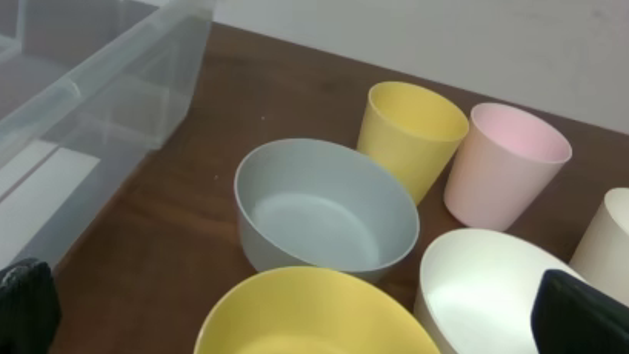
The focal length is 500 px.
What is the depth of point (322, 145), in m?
0.359
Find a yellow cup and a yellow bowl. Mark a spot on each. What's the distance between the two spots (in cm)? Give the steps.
Yellow cup: pixel (420, 143), depth: about 33.7 cm
Yellow bowl: pixel (308, 339), depth: about 27.1 cm
Gap across the image: about 13.0 cm
Depth gap = 33.7 - 27.1 = 6.6 cm
Straight-line distance = sqrt(gap across the image^2 + depth gap^2) = sqrt(13.0^2 + 6.6^2) = 14.6 cm
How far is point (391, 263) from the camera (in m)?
0.287
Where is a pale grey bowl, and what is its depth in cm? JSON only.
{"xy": [328, 208], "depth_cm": 37.0}
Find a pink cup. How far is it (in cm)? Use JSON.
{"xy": [512, 156], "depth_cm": 34.4}
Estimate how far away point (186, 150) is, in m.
0.396
